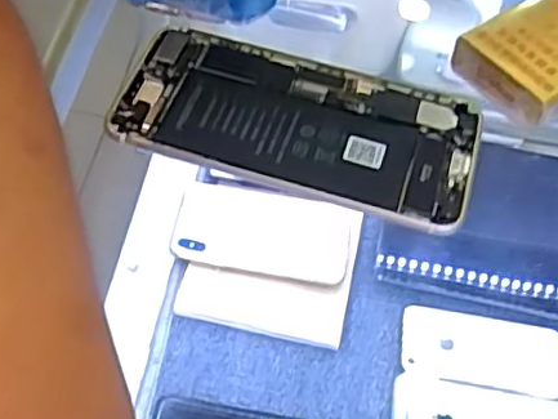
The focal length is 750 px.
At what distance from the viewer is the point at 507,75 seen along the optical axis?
0.342 meters

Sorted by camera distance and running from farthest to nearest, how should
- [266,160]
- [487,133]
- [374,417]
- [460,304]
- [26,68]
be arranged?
1. [487,133]
2. [460,304]
3. [374,417]
4. [266,160]
5. [26,68]

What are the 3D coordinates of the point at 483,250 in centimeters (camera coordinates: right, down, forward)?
(25.5, 5.2, 95.1)

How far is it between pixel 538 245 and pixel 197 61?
2.245ft

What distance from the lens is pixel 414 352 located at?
22.60 inches

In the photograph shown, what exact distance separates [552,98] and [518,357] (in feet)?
0.982

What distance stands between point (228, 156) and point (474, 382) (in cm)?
33.5

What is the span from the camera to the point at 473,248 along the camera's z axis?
0.955 m

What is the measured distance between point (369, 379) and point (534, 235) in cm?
43.2

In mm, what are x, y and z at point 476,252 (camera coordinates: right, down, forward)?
(248, 54, 961)

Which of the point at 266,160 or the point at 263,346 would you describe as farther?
the point at 263,346

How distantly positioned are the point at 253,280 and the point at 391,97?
0.911 ft

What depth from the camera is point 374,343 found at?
582 millimetres

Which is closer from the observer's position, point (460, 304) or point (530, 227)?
point (460, 304)

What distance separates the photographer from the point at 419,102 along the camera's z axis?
0.350 meters

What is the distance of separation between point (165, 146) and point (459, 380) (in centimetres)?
34.3

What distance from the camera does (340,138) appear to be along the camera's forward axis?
0.331 meters

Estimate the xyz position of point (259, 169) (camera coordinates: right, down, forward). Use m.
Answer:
(-0.008, -0.017, 0.313)

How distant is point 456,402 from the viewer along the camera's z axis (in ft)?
1.816

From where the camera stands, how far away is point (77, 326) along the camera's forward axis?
8.79 inches

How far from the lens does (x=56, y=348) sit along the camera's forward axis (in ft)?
0.698

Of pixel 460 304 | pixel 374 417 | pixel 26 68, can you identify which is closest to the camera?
pixel 26 68

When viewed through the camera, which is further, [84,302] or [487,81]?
[487,81]
